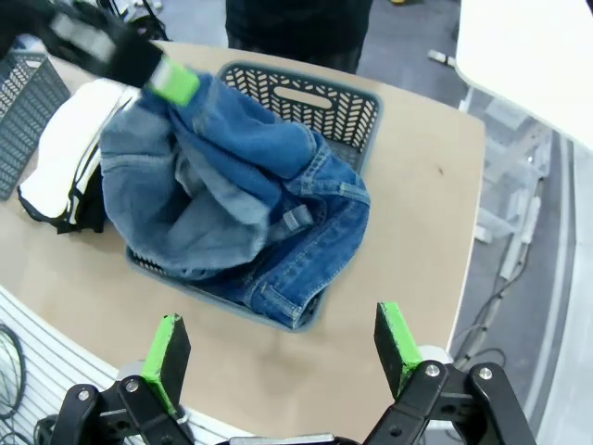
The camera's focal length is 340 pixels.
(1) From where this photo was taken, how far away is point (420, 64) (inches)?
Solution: Close to 66.1 inches.
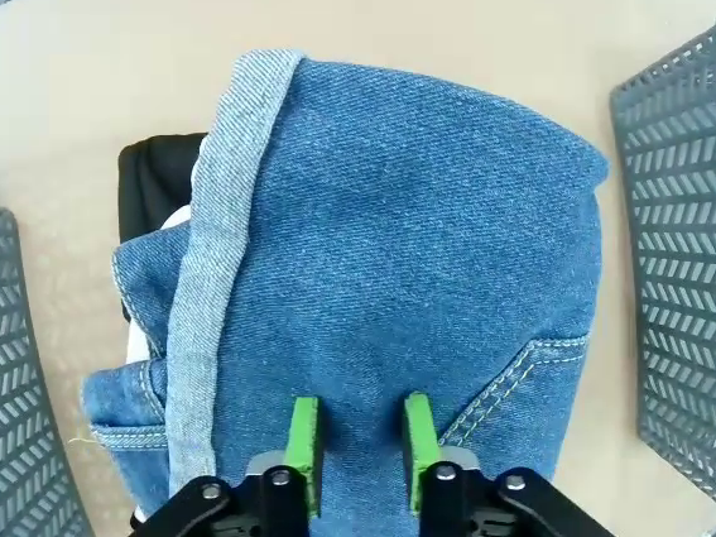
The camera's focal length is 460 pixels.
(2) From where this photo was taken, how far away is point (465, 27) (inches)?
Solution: Close to 10.6 inches.
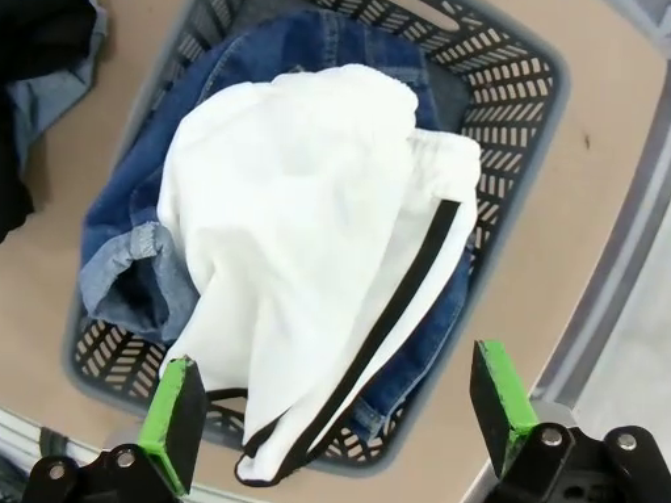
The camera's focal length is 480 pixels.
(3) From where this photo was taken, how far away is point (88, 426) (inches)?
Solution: Close to 15.5 inches.
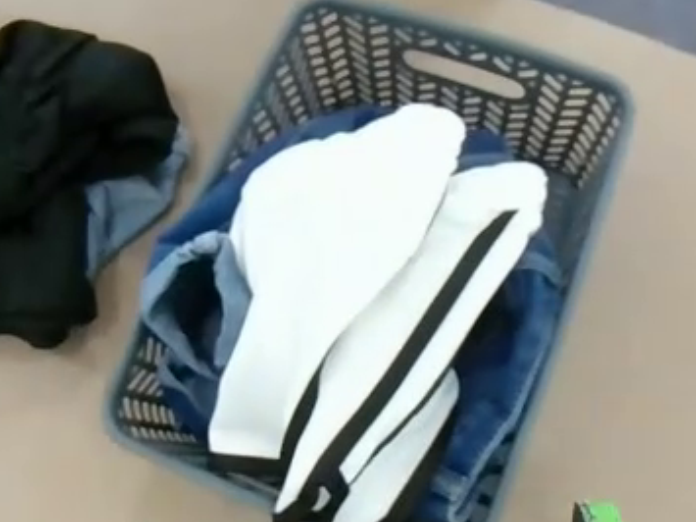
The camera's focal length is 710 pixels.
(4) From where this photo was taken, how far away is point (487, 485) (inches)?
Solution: Close to 13.7 inches.
